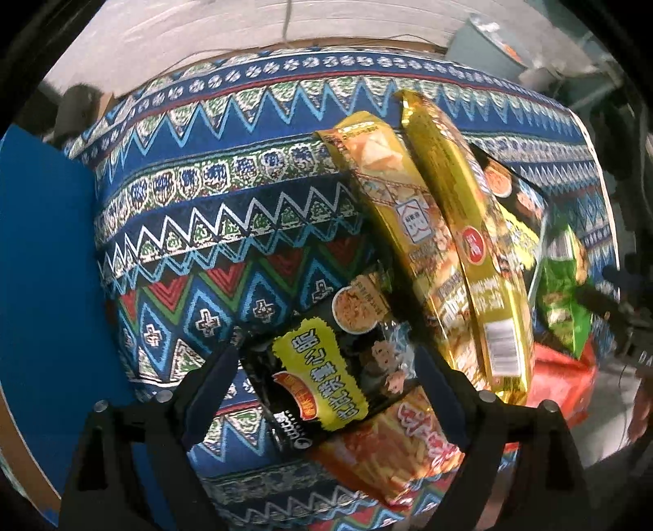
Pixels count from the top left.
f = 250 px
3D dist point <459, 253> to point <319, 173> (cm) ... 10.0
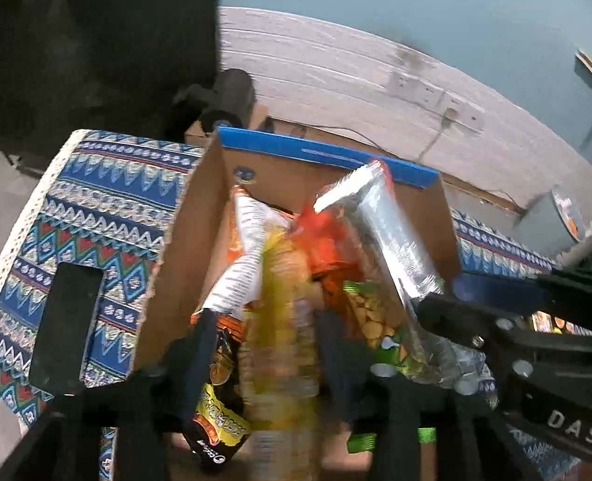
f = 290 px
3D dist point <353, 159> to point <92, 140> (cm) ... 37.0
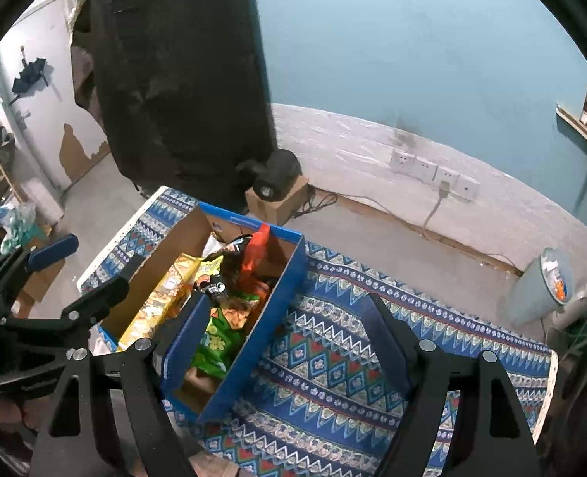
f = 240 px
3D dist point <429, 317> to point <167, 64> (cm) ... 83.1
